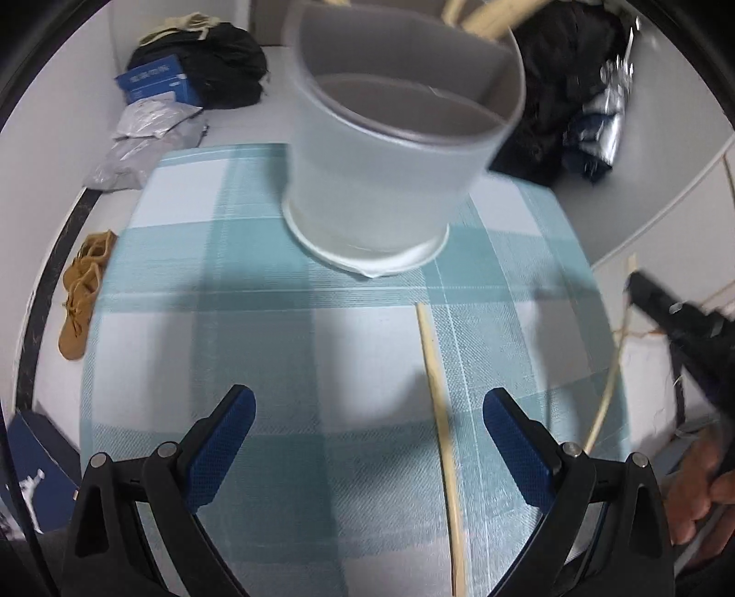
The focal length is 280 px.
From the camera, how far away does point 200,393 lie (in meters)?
0.128

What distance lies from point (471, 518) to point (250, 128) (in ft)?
3.946

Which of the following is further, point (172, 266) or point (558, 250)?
point (558, 250)

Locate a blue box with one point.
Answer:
[155, 85]

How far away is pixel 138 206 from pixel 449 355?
260 millimetres

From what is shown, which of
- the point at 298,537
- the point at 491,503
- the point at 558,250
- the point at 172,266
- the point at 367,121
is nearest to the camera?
the point at 367,121

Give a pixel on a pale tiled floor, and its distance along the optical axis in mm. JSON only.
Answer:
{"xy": [257, 123], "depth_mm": 859}

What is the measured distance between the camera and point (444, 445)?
0.142 metres

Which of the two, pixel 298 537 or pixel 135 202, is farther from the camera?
pixel 135 202

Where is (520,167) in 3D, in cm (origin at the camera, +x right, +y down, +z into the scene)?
(23.5, -22.2, 34.5)

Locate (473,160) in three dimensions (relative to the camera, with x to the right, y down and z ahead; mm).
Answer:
(44, -62, 98)

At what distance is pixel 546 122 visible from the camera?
0.908 ft

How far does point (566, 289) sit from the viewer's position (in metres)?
0.215

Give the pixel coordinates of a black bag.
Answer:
(206, 60)

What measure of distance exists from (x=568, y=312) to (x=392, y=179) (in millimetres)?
201

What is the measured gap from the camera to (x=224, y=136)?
0.801 metres

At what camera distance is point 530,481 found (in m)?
0.064

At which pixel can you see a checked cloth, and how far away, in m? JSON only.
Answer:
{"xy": [257, 348], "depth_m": 0.146}

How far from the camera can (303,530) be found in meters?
0.111

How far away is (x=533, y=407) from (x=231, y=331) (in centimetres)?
19.8

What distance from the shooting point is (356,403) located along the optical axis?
145mm
